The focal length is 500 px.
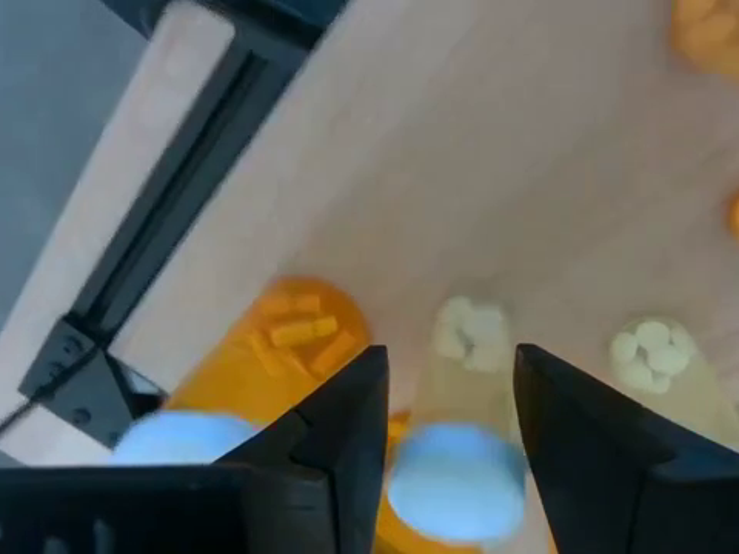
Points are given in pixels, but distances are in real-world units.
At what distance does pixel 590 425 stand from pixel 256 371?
0.09m

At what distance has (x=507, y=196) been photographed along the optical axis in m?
0.13

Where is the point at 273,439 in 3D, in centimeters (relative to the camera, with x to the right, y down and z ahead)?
(-1.2, 2.1, 6.6)

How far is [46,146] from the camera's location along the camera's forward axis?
128.1 cm

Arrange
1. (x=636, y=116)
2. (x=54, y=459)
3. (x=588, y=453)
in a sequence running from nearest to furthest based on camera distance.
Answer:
(x=588, y=453) → (x=636, y=116) → (x=54, y=459)

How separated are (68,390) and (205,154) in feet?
0.47

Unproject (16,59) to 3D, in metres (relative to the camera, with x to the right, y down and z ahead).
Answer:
(-0.794, -0.491, 1.178)

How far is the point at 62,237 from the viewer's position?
0.22m

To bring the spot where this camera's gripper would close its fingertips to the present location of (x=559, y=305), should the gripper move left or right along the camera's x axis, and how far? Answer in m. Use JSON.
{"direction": "right", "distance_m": 0.036}

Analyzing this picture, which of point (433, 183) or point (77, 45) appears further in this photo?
point (77, 45)

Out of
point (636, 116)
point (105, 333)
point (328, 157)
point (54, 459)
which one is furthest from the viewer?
point (54, 459)

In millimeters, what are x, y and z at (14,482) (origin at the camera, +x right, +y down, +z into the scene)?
(-26, 15, 37)

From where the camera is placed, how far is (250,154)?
0.445 ft

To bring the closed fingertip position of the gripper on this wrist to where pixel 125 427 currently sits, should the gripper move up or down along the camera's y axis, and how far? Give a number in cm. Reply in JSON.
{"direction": "down", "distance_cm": 5.2}

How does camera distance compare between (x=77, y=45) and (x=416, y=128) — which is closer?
(x=416, y=128)

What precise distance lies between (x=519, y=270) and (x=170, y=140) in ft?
0.40

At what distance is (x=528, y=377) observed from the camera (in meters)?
0.09

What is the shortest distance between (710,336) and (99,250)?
228 mm

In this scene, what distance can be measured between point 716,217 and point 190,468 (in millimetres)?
129

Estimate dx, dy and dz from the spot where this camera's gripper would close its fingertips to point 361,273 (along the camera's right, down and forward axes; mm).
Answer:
(-20, -21, 40)

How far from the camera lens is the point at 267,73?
153 mm

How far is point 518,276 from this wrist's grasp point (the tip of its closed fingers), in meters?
0.04

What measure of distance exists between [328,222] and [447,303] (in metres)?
0.04

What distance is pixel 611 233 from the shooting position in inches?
4.90

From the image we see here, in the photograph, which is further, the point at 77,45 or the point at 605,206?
the point at 77,45

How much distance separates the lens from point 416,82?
0.12 m

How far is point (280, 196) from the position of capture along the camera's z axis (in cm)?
14.1
